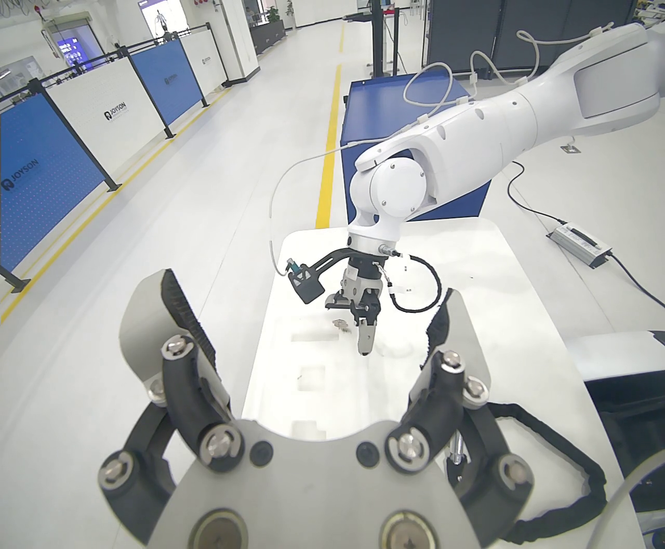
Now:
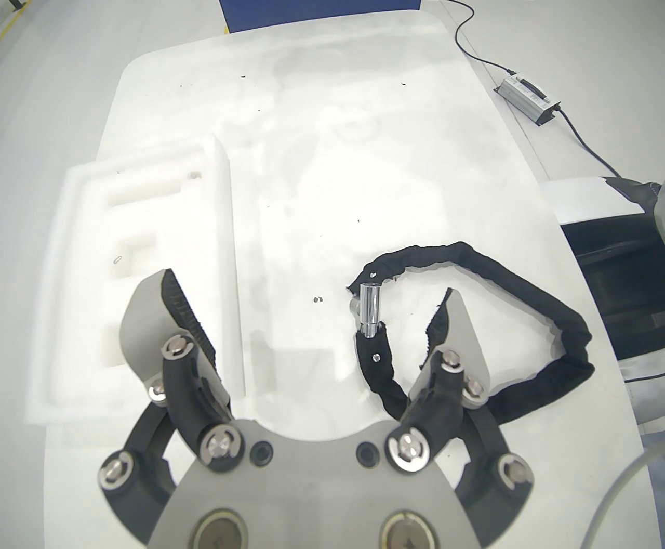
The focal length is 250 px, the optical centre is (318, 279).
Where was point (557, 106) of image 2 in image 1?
[608, 252]
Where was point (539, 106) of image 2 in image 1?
[591, 252]
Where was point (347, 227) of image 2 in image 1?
hidden
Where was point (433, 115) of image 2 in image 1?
[494, 303]
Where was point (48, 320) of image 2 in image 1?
[250, 412]
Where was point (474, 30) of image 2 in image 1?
[525, 184]
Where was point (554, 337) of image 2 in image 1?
[584, 479]
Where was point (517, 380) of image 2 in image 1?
[557, 508]
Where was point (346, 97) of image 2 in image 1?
[432, 283]
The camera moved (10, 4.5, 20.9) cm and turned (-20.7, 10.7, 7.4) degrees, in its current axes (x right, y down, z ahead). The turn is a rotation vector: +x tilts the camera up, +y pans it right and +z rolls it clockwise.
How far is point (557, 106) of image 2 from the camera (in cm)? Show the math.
Match in image 1: (608, 252)
Lens distortion: too large to triangulate
Depth ≈ 103.3 cm
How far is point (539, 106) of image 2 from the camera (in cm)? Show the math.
Match in image 1: (591, 252)
Lens distortion: too large to triangulate
Depth ≈ 102.7 cm
